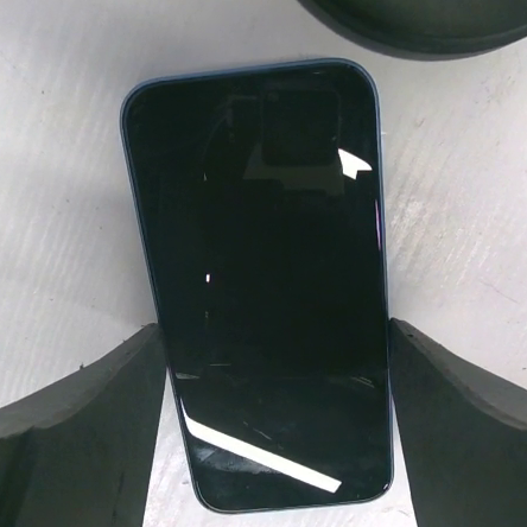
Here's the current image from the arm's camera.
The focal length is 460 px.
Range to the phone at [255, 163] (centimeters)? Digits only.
13.3
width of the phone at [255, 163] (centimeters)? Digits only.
7.2
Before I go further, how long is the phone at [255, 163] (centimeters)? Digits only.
14.7
